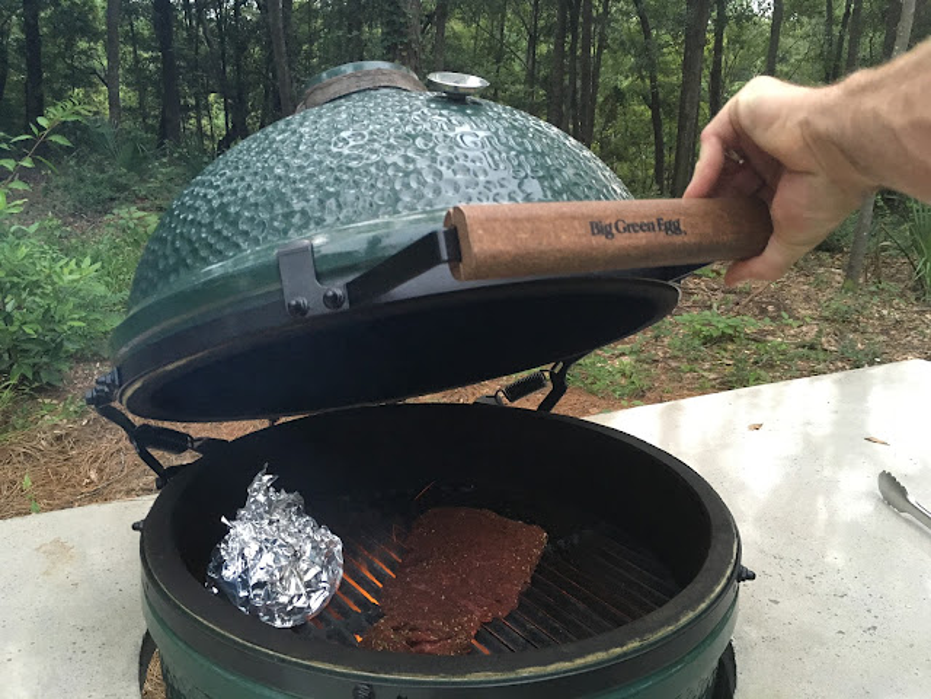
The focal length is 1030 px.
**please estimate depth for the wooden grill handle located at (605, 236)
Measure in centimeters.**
75.0 cm

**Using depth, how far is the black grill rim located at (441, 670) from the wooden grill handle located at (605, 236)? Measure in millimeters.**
357 mm

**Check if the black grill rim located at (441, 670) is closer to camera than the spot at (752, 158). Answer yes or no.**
yes

